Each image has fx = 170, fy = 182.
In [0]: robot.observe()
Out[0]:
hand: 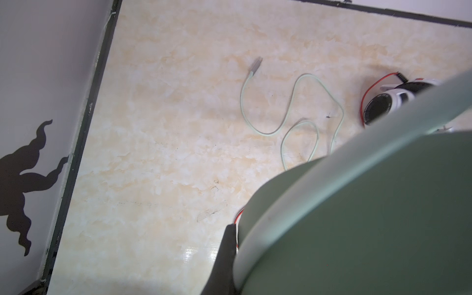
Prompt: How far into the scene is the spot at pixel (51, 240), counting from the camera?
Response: 36.0 centimeters.

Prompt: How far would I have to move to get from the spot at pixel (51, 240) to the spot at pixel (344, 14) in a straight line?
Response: 86.6 centimeters.

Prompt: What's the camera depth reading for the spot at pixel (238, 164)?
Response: 36.4 centimeters.

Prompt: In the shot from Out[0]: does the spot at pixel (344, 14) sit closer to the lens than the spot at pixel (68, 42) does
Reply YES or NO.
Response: NO.

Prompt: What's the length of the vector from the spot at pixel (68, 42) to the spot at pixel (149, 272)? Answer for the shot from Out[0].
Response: 48.4 centimeters.

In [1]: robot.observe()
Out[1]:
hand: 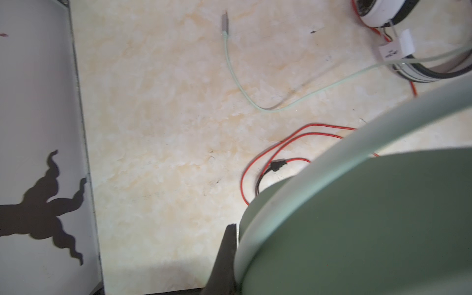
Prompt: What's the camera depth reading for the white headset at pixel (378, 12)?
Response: 25.3 centimeters.

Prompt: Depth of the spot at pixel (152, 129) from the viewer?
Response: 35.9 centimeters.

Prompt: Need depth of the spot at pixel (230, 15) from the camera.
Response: 34.6 centimeters.

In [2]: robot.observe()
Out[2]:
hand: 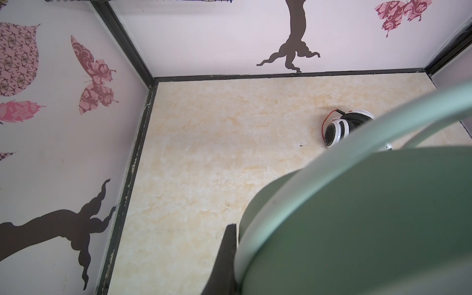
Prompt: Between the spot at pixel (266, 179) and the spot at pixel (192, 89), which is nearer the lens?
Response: The spot at pixel (266, 179).

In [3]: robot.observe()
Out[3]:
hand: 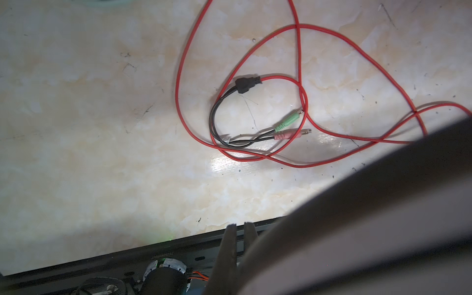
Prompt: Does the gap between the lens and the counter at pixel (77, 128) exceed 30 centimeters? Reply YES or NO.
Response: NO.

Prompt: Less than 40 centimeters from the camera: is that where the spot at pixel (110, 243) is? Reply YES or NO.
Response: YES.

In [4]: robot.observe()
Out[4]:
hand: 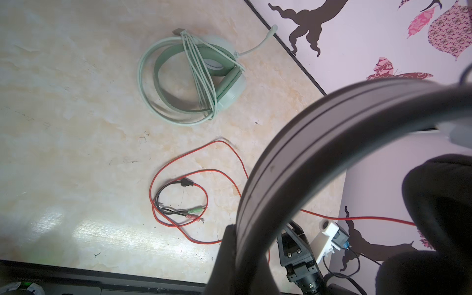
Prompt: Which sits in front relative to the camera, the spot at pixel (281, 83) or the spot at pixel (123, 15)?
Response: The spot at pixel (123, 15).

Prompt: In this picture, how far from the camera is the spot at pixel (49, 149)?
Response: 26.9 centimeters.

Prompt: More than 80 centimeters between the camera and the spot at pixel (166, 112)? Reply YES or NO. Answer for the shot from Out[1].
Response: NO.

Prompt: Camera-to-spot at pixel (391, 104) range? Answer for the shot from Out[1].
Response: 29.2 centimeters.

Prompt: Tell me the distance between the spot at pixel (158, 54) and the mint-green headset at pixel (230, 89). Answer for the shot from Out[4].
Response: 17.9 centimeters.

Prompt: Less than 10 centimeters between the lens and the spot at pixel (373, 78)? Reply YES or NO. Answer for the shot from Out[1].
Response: NO.

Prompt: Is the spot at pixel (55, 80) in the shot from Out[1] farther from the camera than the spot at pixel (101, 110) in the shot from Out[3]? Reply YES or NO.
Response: YES.

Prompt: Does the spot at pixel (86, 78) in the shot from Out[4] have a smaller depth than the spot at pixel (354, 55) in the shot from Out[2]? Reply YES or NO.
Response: YES.

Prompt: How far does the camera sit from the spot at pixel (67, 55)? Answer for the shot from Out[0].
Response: 36.0 centimeters.

